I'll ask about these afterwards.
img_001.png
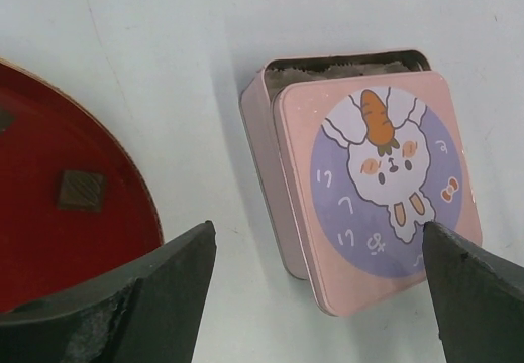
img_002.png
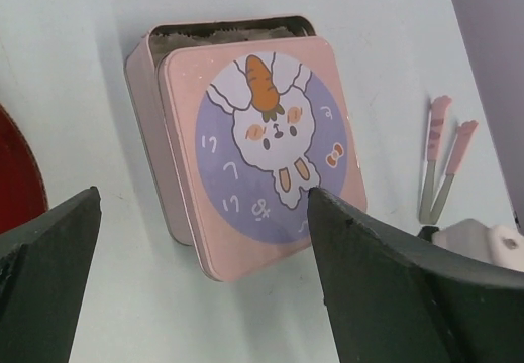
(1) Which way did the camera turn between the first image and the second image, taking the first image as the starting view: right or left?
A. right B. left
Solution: A
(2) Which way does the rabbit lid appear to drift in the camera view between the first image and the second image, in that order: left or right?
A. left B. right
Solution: A
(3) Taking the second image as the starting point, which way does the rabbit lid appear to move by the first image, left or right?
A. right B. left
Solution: A
